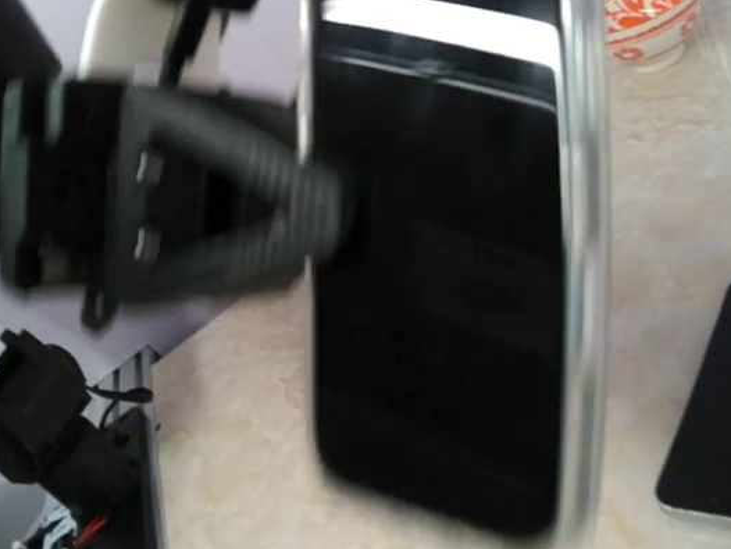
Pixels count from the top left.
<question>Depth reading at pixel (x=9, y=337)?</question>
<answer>The camera is 448 mm from pixel (x=9, y=337).</answer>
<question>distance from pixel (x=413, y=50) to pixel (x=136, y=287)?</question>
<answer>Approximately 100 mm.</answer>
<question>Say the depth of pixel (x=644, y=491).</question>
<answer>It's roughly 301 mm from the lens.</answer>
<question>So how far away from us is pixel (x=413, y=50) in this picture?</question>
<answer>It's roughly 142 mm from the lens.</answer>
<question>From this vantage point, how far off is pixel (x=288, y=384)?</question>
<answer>Around 527 mm.</answer>
